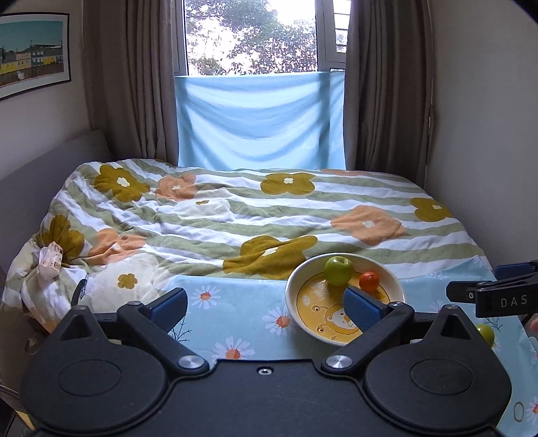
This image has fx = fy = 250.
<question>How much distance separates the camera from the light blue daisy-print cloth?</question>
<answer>387 mm</answer>
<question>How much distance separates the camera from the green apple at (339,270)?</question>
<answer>404 mm</answer>
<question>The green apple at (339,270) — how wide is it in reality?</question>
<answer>51 mm</answer>
